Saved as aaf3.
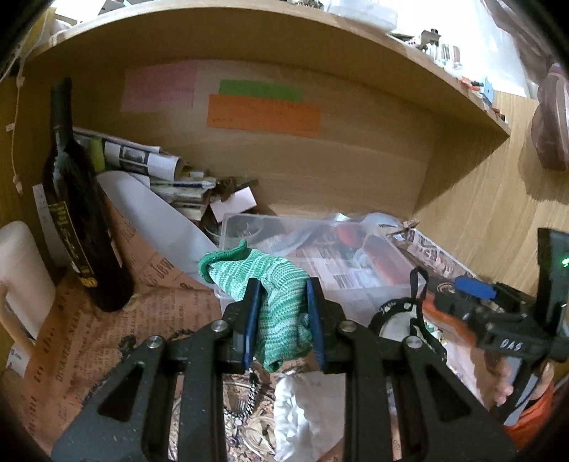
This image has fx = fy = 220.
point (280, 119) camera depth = 36.3 centimeters
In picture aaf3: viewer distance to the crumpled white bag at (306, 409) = 13.1 centimeters
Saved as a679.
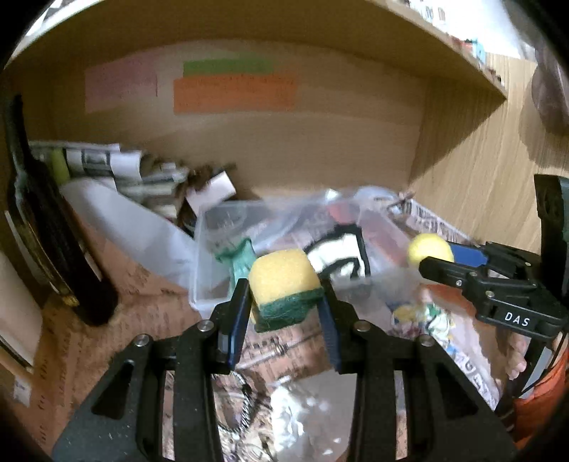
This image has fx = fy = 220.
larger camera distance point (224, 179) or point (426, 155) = point (426, 155)
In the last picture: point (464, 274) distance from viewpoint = 11.9 centimeters
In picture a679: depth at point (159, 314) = 21.5 centimeters
